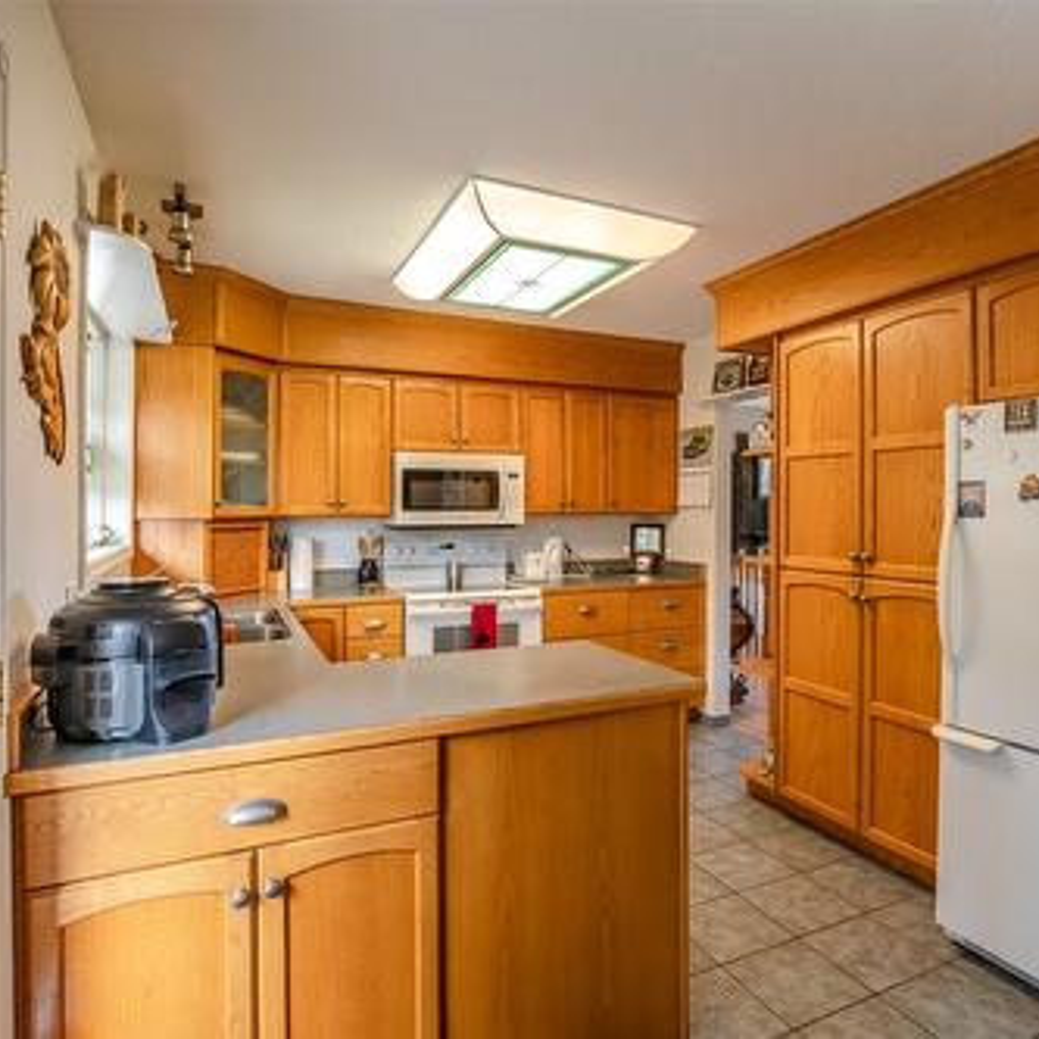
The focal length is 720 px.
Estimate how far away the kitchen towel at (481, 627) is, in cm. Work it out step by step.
Opposite edges: (483, 600), (483, 648)
Physical size ≈ 25.6 cm
Size in the image = 648 − 600 = 48 px
Distance from the camera = focal length × physical size ÷ size in the image = 720 × 25.6 ÷ 48 = 384.0 cm
